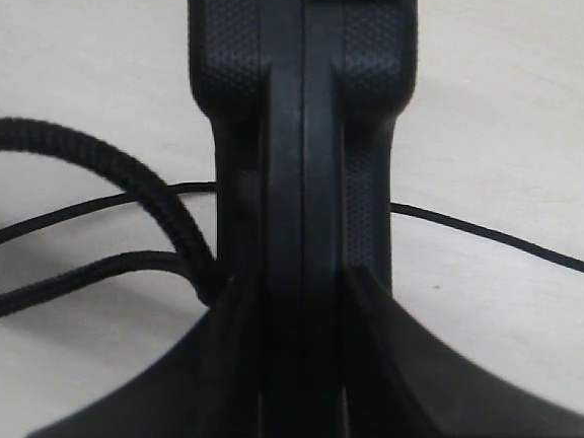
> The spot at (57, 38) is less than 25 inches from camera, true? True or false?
true
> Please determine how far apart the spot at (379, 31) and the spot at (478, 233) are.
Around 9.4 inches.
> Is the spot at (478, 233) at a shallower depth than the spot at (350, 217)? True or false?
false
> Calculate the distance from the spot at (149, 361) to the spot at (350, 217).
I'd say 9.3 inches.
